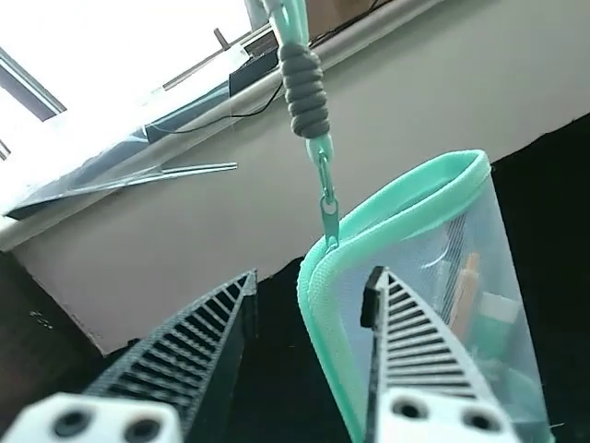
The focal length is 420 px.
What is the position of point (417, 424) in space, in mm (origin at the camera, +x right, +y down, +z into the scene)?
(21, 35, 73)

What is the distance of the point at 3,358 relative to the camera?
62.9 centimetres

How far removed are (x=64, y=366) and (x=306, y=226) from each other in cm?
48.0

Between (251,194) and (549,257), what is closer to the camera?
(549,257)

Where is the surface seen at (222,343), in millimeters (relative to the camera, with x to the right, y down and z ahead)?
(-18, 30, 103)

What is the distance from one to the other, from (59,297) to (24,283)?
0.216ft

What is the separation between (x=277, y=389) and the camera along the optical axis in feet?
1.548

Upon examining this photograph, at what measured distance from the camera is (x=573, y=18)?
1.820 feet

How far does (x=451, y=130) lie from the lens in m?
0.649

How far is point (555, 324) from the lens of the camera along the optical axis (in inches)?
14.22

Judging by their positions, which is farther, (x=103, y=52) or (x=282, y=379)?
(x=103, y=52)

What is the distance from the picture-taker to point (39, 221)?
0.651m

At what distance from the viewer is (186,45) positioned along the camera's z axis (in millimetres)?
734

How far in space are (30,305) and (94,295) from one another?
98 millimetres

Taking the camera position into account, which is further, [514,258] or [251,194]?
[251,194]

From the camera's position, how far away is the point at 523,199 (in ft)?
1.755

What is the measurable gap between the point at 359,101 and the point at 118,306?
0.558 meters

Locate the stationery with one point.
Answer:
(469, 278)
